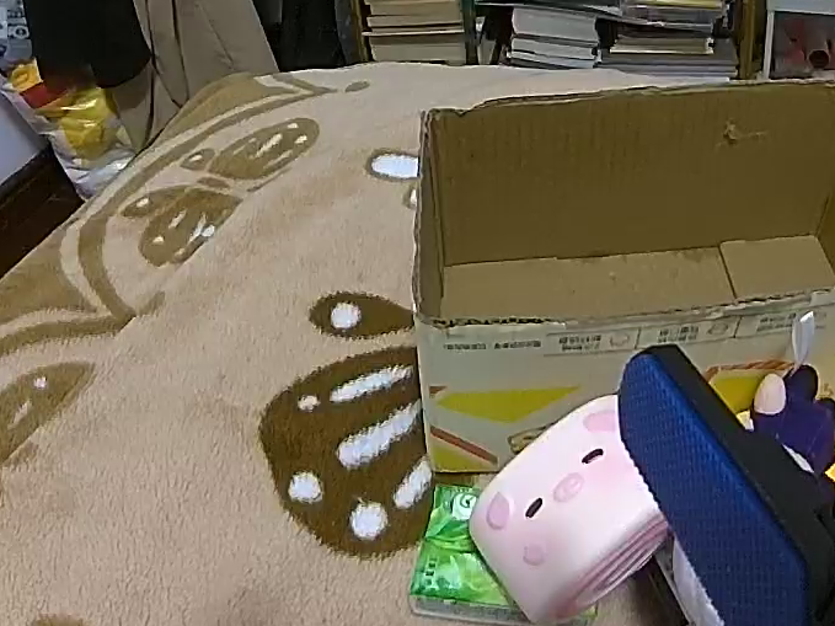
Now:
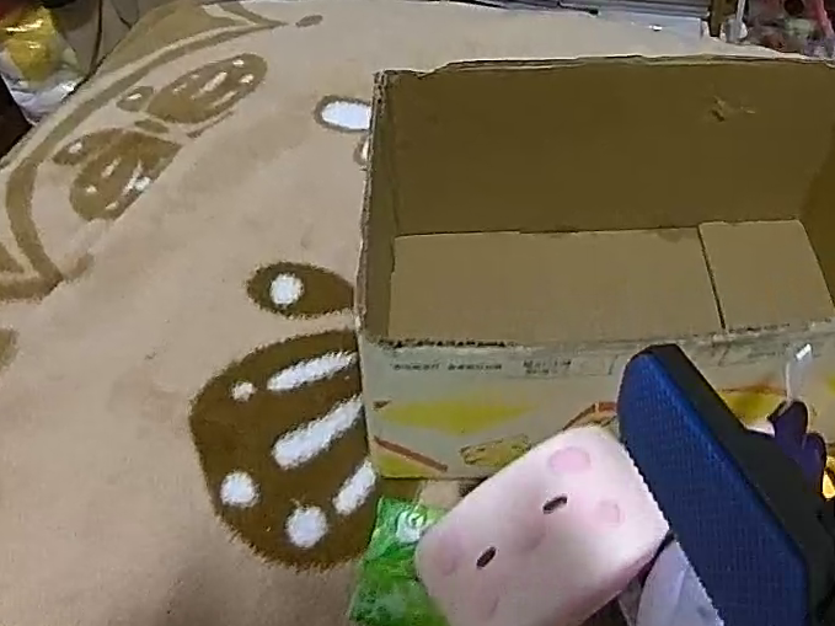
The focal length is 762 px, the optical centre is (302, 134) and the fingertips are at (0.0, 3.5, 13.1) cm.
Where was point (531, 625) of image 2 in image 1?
[572, 579]
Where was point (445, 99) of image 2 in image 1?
[483, 135]
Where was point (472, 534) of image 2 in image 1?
[518, 490]
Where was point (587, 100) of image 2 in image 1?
[610, 131]
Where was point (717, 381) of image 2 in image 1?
[725, 366]
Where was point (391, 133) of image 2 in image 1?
[437, 166]
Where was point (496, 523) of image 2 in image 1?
[539, 478]
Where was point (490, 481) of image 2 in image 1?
[532, 445]
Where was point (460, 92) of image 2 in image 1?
[496, 128]
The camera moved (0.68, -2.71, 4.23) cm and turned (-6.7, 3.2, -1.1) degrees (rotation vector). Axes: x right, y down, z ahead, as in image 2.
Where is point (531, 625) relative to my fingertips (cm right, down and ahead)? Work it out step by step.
In image 1: (572, 579)
Lens distortion: too large to triangulate
Depth by eye ≈ 17.9 cm
Right of the camera ≈ 6.6 cm
Down from the camera ≈ 14.2 cm
From the fingertips = (right, down, depth) - fingertips = (6.6, 14.2, 17.9) - (0.0, 3.5, 13.1) = (6.6, 10.7, 4.8) cm
Is that point where the fingertips would close? no
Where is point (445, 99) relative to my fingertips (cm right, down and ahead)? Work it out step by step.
In image 1: (483, 135)
Lens distortion: small
With the camera's turn undone = (483, 135) rotated by (6.7, -3.2, 1.1) degrees = (440, 49)
Shift in y = 49 - 99 = -50 px
Pixels from centre = 49 - 134 = -85 px
Depth = (focal length * move down - pixels from centre * move ahead) / shift = (762 * (-2.71) - (-85) * 4.23) / (-50) = (-2065.02 - (-359.55)) / (-50) = -1705.47 / (-50) = 34.1 cm
Right of the camera = (x - centre x) * depth / focal length = (445 - 302) * 34.1 / 762 = 6.4 cm
Down from the camera = (y - centre y) * depth / focal length = (99 - 134) * 34.1 / 762 = -1.6 cm
From the fingertips = (right, down, depth) - fingertips = (6.4, -1.6, 34.1) - (0.0, 3.5, 13.1) = (6.4, -5.1, 21.0) cm
Is that point where the fingertips would close? no
